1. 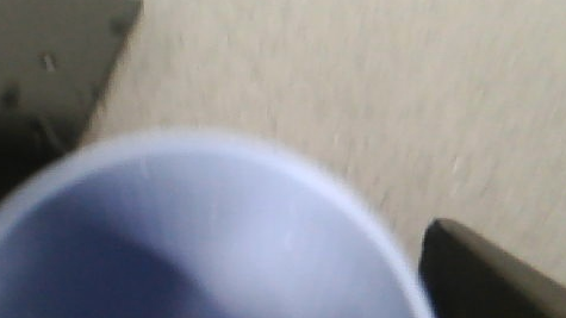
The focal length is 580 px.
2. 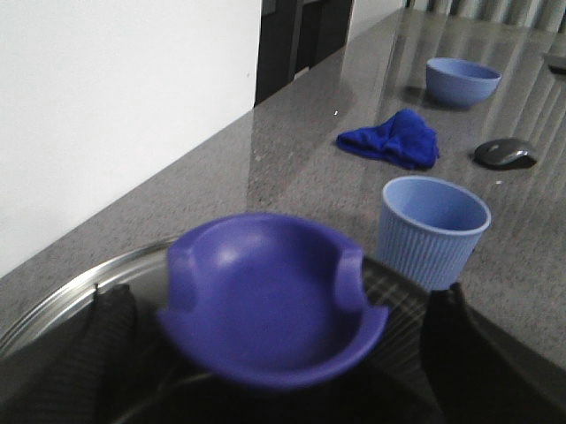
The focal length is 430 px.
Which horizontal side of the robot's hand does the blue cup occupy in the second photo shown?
right
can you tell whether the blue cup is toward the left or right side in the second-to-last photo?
left
